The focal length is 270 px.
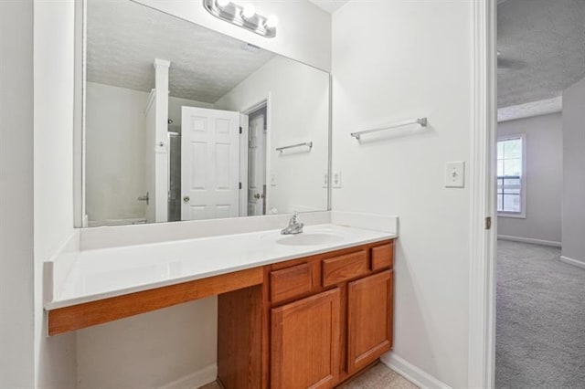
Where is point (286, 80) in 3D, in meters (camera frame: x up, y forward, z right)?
(0.81, 1.94, -0.04)

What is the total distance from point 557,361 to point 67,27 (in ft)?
10.0

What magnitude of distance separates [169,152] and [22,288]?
102cm

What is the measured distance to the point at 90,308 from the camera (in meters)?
0.79

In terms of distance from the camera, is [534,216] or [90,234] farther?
[534,216]

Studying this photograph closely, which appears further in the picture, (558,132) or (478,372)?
(558,132)

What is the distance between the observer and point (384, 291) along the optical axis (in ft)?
5.24

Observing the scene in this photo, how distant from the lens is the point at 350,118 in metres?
1.94

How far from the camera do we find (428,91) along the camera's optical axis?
58.9 inches

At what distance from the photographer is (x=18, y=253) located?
1.85 ft

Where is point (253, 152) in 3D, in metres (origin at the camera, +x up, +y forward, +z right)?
(0.28, 1.83, -0.26)

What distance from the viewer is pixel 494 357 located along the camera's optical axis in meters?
1.29

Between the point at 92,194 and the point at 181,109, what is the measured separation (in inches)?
24.7

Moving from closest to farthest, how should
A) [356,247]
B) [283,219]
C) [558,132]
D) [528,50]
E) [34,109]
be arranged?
1. [34,109]
2. [356,247]
3. [283,219]
4. [528,50]
5. [558,132]

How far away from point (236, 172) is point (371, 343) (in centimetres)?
129

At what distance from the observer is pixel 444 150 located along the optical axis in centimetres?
142

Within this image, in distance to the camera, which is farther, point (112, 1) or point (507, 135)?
point (507, 135)

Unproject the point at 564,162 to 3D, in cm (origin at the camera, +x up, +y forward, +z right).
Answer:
(46, 389, 389)

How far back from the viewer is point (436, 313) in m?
1.46

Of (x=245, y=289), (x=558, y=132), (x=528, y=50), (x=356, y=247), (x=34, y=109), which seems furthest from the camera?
(x=558, y=132)

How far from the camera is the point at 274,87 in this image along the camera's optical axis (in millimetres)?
1902

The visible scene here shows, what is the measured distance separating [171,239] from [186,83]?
2.85 ft

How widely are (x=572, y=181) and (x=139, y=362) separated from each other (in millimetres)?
5337
